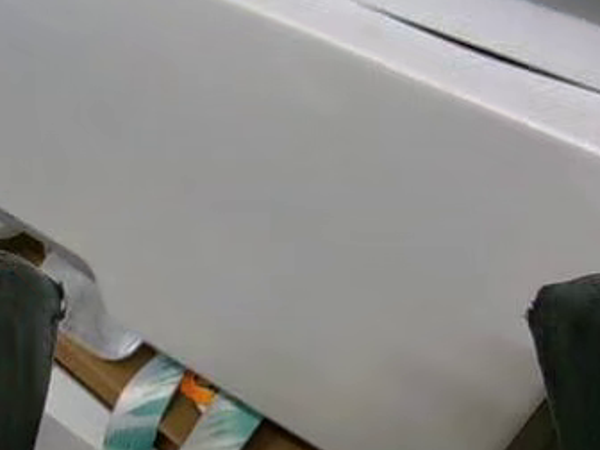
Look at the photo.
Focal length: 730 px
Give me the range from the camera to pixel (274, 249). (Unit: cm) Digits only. 20.9
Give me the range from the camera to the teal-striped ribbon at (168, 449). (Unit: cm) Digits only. 32.5
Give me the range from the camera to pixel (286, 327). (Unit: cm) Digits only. 22.4
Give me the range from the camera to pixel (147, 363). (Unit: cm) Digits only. 31.4
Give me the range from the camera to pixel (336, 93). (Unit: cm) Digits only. 17.5
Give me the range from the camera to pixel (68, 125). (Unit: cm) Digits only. 22.7
